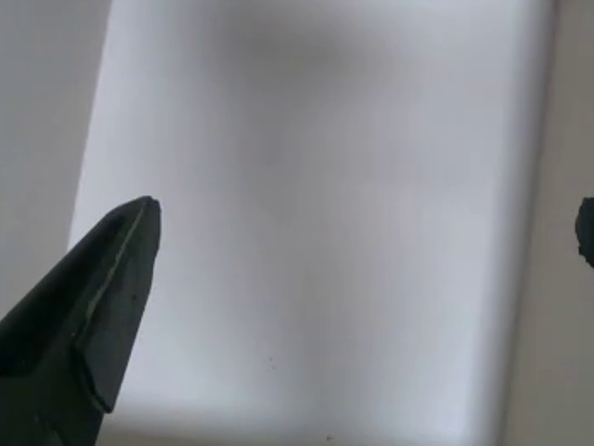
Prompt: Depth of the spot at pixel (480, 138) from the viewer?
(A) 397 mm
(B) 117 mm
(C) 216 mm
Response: A

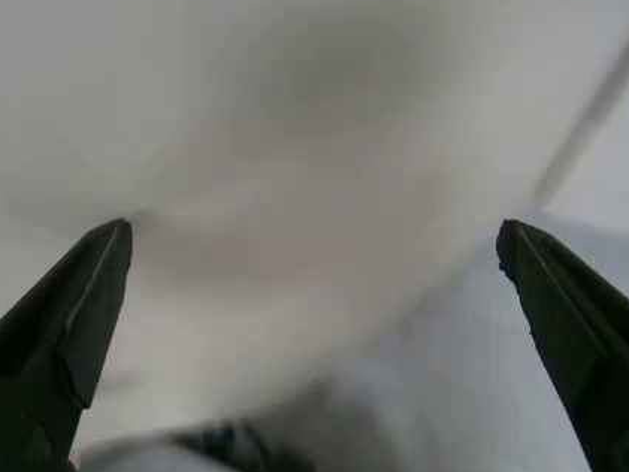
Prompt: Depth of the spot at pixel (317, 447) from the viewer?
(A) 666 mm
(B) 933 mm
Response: A

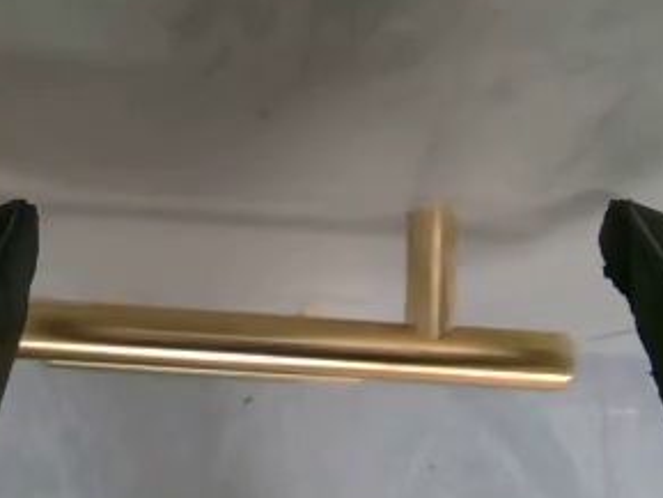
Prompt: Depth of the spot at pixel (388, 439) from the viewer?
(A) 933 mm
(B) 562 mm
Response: B

